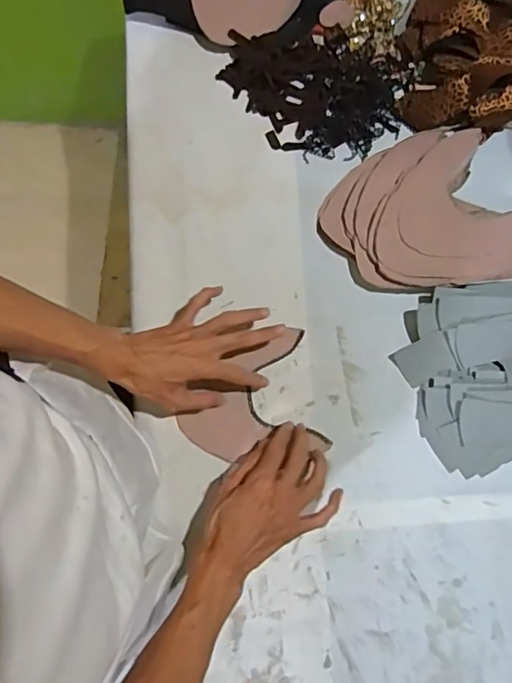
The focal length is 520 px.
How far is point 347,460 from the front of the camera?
0.635 metres

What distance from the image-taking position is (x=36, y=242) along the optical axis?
156.2cm

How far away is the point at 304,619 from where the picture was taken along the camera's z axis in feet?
2.031

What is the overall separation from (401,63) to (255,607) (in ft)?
2.321

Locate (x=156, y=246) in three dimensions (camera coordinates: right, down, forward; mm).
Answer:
(-129, -125, 680)

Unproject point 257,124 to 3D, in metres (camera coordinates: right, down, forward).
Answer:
(0.003, -0.299, 0.692)

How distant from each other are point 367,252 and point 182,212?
246mm

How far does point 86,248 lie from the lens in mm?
1564

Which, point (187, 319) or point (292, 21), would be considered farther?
point (292, 21)

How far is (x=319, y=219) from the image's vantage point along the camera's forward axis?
2.193 ft

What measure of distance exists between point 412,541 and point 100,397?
0.391 meters

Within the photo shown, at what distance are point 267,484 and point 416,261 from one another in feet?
1.028

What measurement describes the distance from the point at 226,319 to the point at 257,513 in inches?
7.91

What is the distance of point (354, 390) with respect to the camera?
64.9cm

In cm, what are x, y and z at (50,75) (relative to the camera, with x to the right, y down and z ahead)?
(-53.7, -69.8, 132.5)

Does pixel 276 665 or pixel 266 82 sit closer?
pixel 276 665

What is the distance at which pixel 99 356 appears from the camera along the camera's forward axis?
0.520 meters

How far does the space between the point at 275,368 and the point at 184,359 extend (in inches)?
5.19

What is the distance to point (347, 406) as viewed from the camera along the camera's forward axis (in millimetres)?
646

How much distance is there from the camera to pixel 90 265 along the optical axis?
156.6cm
